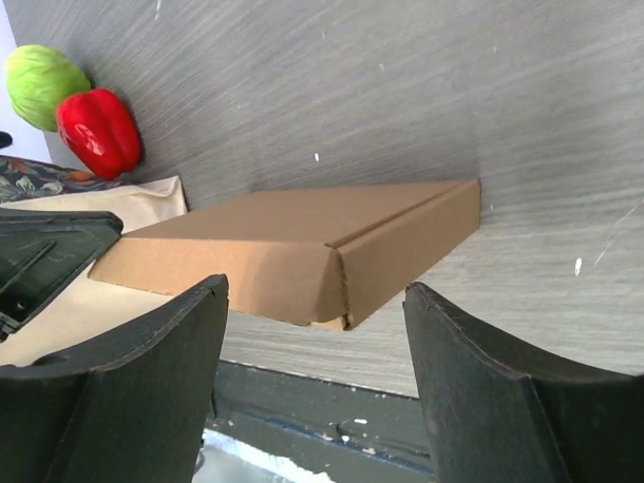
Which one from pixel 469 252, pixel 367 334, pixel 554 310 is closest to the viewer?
pixel 554 310

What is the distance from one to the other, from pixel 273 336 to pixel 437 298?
0.998ft

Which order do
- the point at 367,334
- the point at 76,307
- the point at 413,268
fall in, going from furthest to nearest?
the point at 76,307 > the point at 367,334 > the point at 413,268

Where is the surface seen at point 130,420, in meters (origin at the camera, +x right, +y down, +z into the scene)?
(-0.035, 0.033, 0.076)

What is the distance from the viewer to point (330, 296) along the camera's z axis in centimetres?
14.4

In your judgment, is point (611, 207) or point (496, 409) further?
point (611, 207)

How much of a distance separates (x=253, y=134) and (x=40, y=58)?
1.031ft

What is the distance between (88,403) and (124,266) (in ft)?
0.664

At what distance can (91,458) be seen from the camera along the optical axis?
6.6 centimetres

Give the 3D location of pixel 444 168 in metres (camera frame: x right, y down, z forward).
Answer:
(0.074, -0.044, 0.249)

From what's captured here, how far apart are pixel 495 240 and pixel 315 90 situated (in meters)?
0.163

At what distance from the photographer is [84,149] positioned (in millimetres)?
447

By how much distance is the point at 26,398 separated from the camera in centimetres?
5.0

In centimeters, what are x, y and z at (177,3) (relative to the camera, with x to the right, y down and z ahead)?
(-13.2, -21.8, 37.4)

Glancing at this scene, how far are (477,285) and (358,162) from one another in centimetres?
11.4

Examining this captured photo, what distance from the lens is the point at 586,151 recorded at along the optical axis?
0.658ft

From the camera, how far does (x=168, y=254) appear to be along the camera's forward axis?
21.7 centimetres

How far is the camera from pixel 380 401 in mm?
333

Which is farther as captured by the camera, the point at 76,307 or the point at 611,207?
the point at 76,307

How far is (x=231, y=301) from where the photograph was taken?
17.2 cm

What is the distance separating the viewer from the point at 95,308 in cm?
39.5

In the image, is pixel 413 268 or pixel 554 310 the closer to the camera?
pixel 413 268

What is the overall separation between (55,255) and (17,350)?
0.545ft
